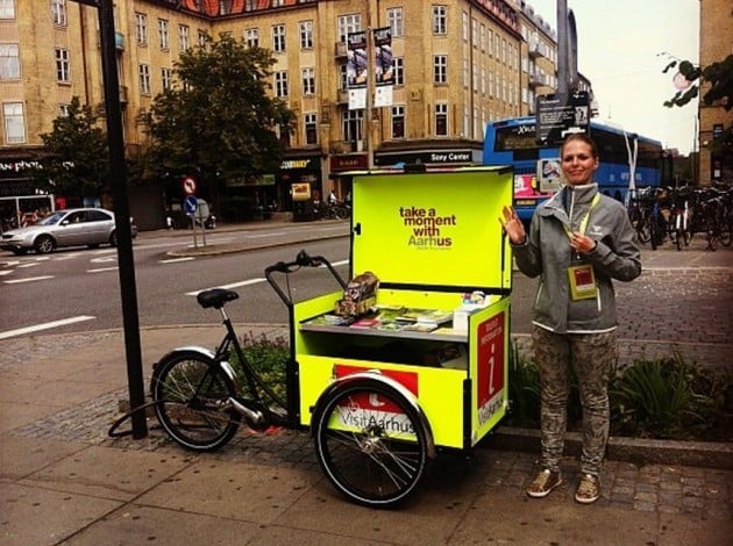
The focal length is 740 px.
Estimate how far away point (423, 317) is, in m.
4.39
